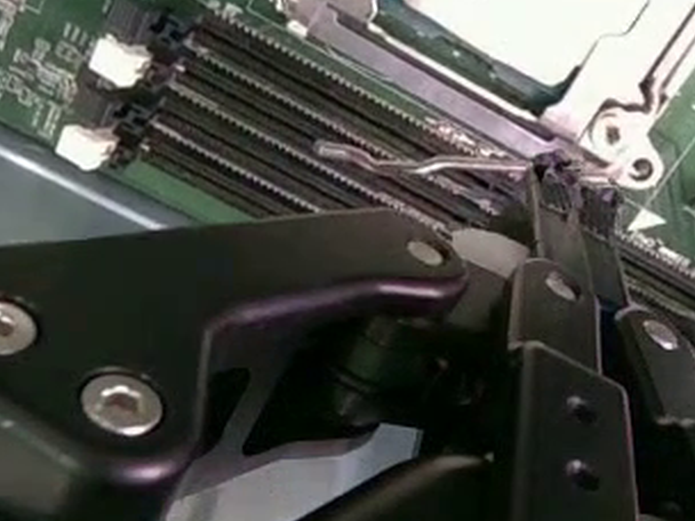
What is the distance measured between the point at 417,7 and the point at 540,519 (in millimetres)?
126

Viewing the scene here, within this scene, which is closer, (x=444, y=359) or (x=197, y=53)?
(x=444, y=359)

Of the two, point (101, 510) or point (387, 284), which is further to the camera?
point (387, 284)

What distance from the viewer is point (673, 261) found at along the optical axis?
20.5 cm

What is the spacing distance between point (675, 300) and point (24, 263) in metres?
0.16

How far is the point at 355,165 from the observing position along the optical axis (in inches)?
7.97

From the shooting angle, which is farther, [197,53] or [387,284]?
[197,53]

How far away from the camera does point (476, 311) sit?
116 millimetres

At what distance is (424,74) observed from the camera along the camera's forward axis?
19.2 cm

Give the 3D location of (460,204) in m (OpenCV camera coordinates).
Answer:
(0.026, -0.013, 0.203)

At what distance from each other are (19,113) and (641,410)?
15.7 cm

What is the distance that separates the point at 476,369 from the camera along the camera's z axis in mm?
113

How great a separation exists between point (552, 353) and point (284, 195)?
0.12 m

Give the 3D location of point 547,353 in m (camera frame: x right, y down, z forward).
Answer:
(0.022, 0.010, 0.099)

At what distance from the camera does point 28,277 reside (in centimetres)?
8.5

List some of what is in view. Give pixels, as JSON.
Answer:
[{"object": "wire lever", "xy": [426, 165]}]

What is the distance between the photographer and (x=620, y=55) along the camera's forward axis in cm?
17.8

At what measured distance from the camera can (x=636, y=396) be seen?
110mm
